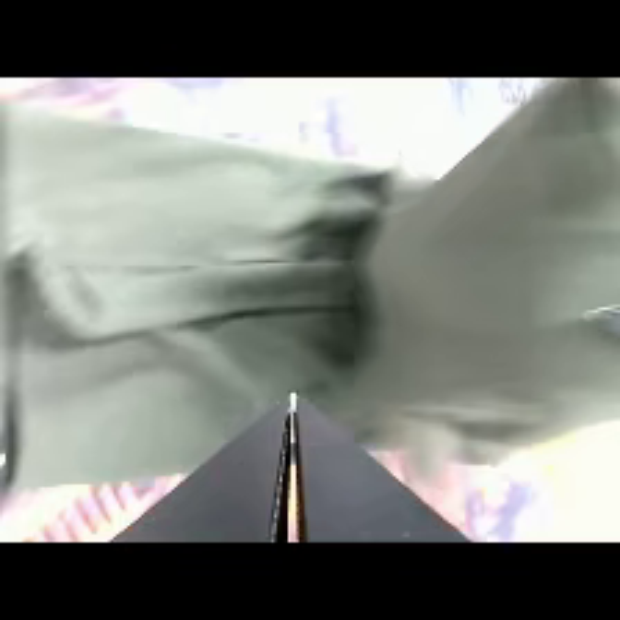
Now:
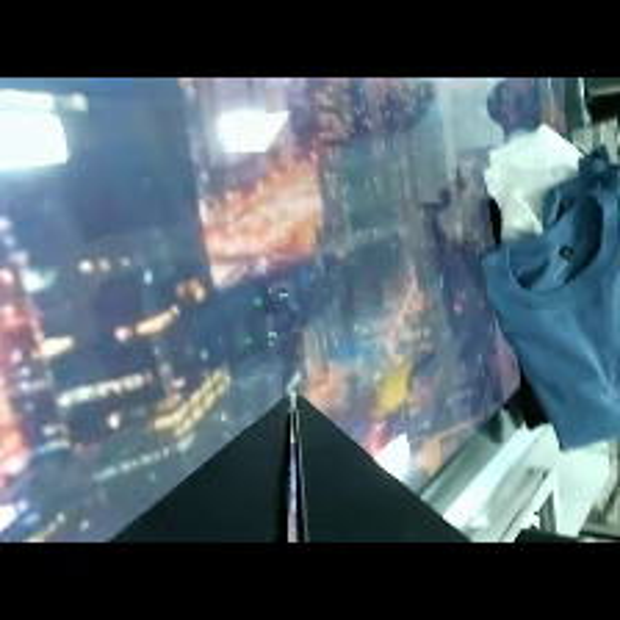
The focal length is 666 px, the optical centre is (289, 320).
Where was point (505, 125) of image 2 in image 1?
out of view
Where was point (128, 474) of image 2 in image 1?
out of view
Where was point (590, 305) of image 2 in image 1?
out of view
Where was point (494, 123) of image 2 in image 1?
out of view
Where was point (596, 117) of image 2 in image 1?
out of view
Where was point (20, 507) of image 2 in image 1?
out of view
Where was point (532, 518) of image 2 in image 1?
out of view
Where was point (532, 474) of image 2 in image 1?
out of view
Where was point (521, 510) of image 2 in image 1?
out of view
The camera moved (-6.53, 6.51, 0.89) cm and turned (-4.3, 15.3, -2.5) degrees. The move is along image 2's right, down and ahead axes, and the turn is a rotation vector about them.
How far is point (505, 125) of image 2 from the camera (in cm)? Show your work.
Same point in image 1: out of view, so can't triangulate
Depth by eye ≈ 82.2 cm
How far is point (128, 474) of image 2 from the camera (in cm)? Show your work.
Same point in image 1: out of view, so can't triangulate
Depth by eye ≈ 39.9 cm
